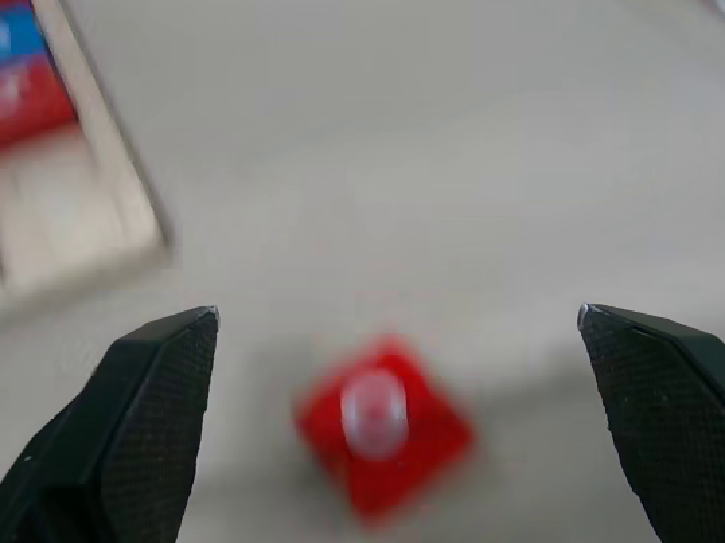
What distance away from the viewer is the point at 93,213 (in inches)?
6.11

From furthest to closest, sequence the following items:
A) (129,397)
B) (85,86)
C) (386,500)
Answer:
(85,86) > (386,500) > (129,397)

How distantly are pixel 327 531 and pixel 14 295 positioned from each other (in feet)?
0.346

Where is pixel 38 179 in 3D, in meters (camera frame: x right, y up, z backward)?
(-0.101, 0.029, -0.161)

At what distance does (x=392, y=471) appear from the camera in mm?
104

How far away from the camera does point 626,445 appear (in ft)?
0.287

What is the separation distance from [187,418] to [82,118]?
13.4 cm

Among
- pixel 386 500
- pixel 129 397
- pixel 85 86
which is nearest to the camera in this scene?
pixel 129 397

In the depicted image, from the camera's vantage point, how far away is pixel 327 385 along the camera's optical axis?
11.9 centimetres

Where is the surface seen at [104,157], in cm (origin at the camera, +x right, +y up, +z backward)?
(-8.2, 3.6, -16.6)

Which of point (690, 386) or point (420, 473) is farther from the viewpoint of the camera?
point (420, 473)

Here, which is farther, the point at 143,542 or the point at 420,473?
the point at 420,473

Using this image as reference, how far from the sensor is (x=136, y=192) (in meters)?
0.159

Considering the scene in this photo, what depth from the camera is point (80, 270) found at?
0.145 metres

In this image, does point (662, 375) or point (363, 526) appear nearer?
point (662, 375)

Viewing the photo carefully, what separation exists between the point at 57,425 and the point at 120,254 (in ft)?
0.315

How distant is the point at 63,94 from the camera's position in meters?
0.171

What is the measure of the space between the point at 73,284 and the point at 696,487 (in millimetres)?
147

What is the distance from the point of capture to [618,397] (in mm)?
90

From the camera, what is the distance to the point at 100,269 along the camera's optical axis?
14.7cm

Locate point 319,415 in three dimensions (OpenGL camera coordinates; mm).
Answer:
(-9, -30, -109)

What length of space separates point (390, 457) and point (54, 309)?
0.101 metres

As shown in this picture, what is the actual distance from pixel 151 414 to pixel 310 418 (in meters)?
0.045
